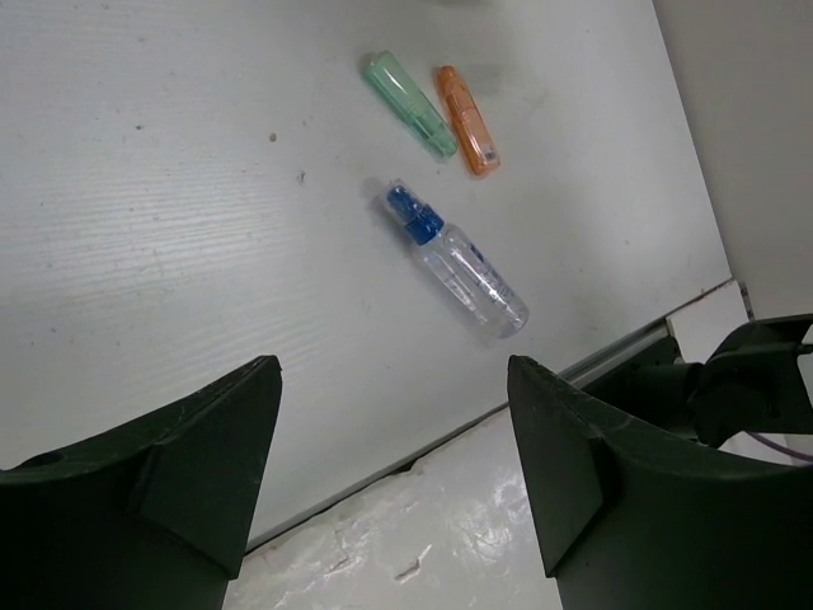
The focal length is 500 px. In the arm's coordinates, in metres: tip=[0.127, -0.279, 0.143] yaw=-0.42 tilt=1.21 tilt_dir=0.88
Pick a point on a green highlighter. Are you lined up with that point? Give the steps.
Green highlighter: at (385, 73)
Going straight down, the gripper lands at: (246, 393)
Offset right in the picture ≈ 0.071 m
Offset up in the picture ≈ 0.214 m
Picture right, in the arm's axes = (cos(yaw), sin(yaw)) = (cos(-0.42), sin(-0.42)) = (0.913, -0.408)
Picture up, in the arm's axes = (-sin(yaw), cos(yaw)) = (0.408, 0.913)
Move = offset right × picture right + offset up × picture up = 0.071 × (0.913, -0.408) + 0.214 × (0.408, 0.913) = (0.152, 0.166) m
Goal = tip + move = (0.127, -0.279) + (0.152, 0.166) = (0.279, -0.113) m
Distance to move = √(0.152² + 0.166²) = 0.225 m
Lined up (within 0.02 m)? 0.225 ≥ 0.02, so no
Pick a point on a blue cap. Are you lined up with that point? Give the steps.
Blue cap: at (422, 223)
Going straight down, the gripper lands at: (246, 393)
Offset right in the picture ≈ 0.097 m
Offset up in the picture ≈ 0.110 m
Picture right, in the arm's axes = (cos(yaw), sin(yaw)) = (cos(-0.42), sin(-0.42)) = (0.913, -0.408)
Picture up, in the arm's axes = (-sin(yaw), cos(yaw)) = (0.408, 0.913)
Move = offset right × picture right + offset up × picture up = 0.097 × (0.913, -0.408) + 0.110 × (0.408, 0.913) = (0.133, 0.061) m
Goal = tip + move = (0.127, -0.279) + (0.133, 0.061) = (0.260, -0.218) m
Distance to move = √(0.133² + 0.061²) = 0.146 m
Lined up (within 0.02 m)? 0.146 ≥ 0.02, so no
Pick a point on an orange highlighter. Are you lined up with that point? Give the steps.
Orange highlighter: at (475, 140)
Going straight down, the gripper lands at: (246, 393)
Offset right in the picture ≈ 0.152 m
Offset up in the picture ≈ 0.193 m
Picture right, in the arm's axes = (cos(yaw), sin(yaw)) = (cos(-0.42), sin(-0.42)) = (0.913, -0.408)
Picture up, in the arm's axes = (-sin(yaw), cos(yaw)) = (0.408, 0.913)
Move = offset right × picture right + offset up × picture up = 0.152 × (0.913, -0.408) + 0.193 × (0.408, 0.913) = (0.218, 0.114) m
Goal = tip + move = (0.127, -0.279) + (0.218, 0.114) = (0.345, -0.165) m
Distance to move = √(0.218² + 0.114²) = 0.246 m
Lined up (within 0.02 m)? 0.246 ≥ 0.02, so no
